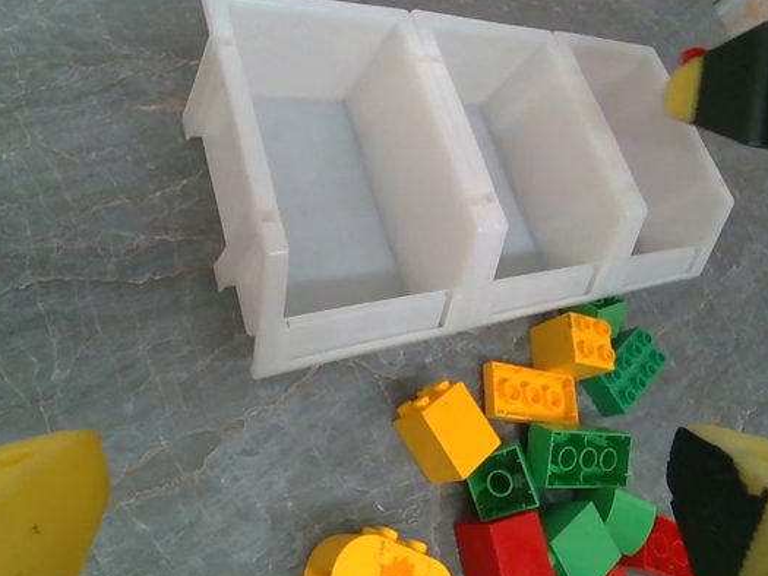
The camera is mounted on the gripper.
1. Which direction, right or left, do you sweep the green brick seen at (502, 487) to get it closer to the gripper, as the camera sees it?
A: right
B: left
B
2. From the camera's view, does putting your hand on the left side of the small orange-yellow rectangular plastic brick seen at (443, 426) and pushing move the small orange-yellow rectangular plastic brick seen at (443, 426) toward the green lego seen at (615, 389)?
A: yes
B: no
A
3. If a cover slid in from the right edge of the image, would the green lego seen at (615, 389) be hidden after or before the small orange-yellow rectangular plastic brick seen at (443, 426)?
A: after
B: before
B
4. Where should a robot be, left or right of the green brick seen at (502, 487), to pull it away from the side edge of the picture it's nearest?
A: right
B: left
B
